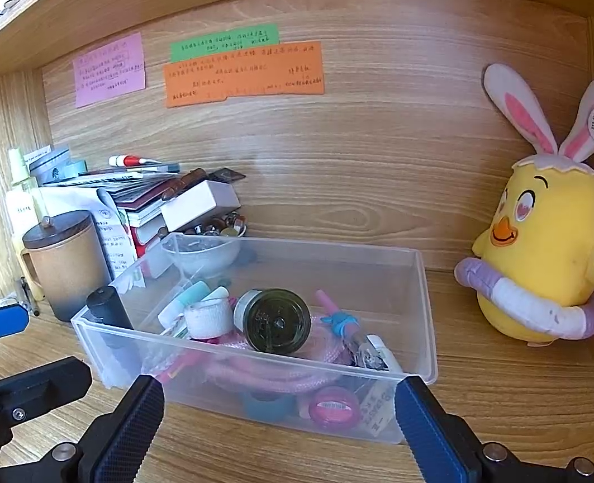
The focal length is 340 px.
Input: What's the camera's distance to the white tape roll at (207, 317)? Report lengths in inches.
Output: 9.9 inches
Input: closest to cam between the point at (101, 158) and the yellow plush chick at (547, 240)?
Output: The yellow plush chick at (547, 240)
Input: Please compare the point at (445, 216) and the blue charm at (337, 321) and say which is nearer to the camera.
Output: The blue charm at (337, 321)
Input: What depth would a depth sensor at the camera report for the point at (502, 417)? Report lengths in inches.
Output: 8.2 inches
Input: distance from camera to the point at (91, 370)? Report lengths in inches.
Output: 10.7 inches
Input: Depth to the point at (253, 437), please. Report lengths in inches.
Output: 8.4 inches
